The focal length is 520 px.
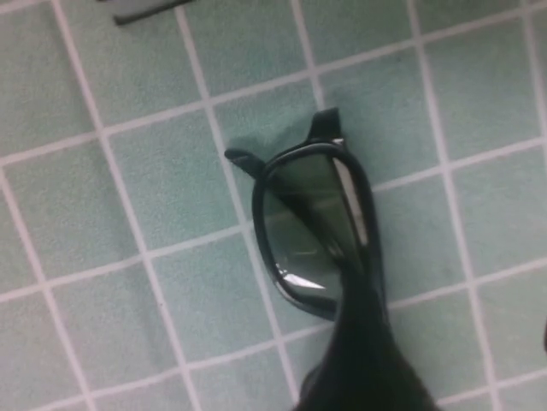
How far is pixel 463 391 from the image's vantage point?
217 millimetres

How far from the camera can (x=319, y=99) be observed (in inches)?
7.55

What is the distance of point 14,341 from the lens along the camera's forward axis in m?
0.200

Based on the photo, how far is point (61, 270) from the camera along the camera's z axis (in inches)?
7.70

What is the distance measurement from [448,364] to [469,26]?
0.433 feet

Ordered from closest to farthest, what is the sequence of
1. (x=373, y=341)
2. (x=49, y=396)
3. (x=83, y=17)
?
1. (x=373, y=341)
2. (x=83, y=17)
3. (x=49, y=396)

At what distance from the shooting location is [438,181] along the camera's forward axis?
0.658 ft

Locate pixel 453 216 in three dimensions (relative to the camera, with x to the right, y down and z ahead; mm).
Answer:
(71, 0, 204)

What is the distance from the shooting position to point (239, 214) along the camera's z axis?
19.7cm

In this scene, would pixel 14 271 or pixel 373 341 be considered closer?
pixel 373 341

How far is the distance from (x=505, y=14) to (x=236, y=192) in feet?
0.389

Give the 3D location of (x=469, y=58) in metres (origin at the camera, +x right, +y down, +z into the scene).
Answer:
(0.073, -0.058, 0.194)

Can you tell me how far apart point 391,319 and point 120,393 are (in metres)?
0.112

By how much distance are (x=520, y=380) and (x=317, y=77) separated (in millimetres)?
150

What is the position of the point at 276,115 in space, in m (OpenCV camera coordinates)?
(0.002, -0.037, 0.191)

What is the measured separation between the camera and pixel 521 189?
20.4 centimetres

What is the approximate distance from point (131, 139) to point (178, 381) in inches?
3.78

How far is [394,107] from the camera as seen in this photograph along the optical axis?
0.195 m

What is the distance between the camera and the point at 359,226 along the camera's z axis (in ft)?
0.651

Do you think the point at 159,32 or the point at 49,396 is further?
the point at 49,396

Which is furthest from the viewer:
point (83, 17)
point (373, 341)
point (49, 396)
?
point (49, 396)

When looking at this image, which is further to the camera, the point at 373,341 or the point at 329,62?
the point at 329,62
